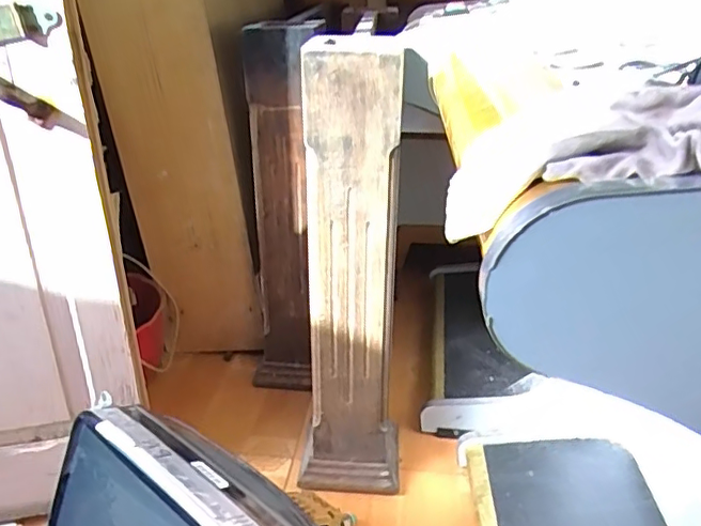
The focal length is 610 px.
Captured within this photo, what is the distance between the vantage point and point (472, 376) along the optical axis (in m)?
1.240

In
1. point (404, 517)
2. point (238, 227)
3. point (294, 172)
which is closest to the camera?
point (404, 517)

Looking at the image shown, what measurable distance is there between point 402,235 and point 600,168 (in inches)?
56.97

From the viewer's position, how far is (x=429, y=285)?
69.54 inches

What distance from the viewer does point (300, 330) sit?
1297 mm

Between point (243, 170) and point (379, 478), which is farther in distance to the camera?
point (243, 170)

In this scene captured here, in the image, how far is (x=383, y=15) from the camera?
1.228 meters

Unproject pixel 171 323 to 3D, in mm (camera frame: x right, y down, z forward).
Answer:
(-410, 138, 1389)

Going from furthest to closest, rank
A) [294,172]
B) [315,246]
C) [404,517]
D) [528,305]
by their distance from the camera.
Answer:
[294,172] > [404,517] > [315,246] > [528,305]

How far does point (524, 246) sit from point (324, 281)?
65.4cm

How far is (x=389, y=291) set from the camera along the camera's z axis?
3.031ft

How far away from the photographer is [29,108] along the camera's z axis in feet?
2.314

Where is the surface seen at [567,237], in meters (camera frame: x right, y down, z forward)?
(0.099, -0.011, 0.277)

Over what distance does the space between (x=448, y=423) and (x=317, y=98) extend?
0.687 meters

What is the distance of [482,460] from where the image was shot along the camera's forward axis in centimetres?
105.2

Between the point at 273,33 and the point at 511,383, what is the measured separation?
78.8 centimetres

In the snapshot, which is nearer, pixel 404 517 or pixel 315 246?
pixel 315 246

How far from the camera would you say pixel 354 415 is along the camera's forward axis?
1029mm

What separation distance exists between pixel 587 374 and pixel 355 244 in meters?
0.584

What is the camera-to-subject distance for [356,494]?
1.070 meters

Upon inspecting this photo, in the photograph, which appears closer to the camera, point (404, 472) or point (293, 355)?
point (404, 472)

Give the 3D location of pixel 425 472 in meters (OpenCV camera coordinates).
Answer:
(0.138, 0.382, 1.107)

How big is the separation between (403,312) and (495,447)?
1.887 feet
